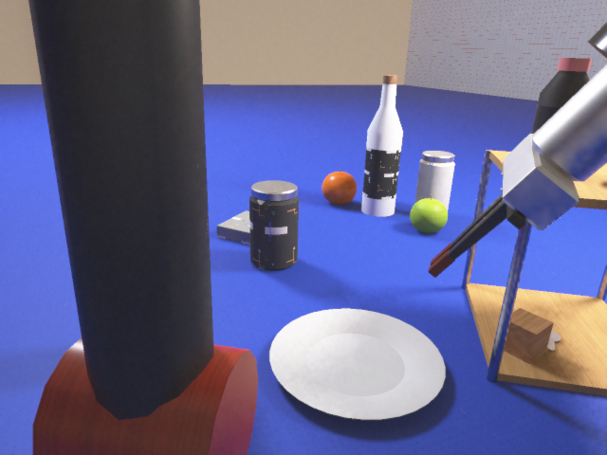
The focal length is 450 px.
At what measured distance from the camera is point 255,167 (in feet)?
4.65

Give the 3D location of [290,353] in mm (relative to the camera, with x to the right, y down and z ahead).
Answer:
(-15, 147, 528)

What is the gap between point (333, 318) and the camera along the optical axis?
59.8 centimetres

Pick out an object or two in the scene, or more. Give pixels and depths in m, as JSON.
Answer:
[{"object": "block", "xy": [527, 336], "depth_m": 0.517}, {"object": "jar", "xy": [273, 225], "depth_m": 0.713}, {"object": "bottle", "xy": [382, 154], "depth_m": 0.967}]

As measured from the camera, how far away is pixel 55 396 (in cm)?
26.3

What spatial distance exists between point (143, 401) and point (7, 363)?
0.37 meters

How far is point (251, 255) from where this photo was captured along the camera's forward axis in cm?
75.6

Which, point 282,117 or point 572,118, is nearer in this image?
point 572,118

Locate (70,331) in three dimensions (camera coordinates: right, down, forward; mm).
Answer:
(-296, 132, 573)

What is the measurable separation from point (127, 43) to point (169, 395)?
0.18 m

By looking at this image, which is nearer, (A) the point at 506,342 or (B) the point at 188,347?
(B) the point at 188,347

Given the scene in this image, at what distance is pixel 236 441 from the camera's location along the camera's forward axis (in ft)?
0.96

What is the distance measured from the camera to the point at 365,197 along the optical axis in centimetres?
102.2

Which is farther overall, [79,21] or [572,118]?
[572,118]

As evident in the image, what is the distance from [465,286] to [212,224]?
0.51 meters

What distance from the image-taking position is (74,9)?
182 mm

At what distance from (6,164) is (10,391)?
1.13 meters

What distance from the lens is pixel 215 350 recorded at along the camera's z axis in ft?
0.95
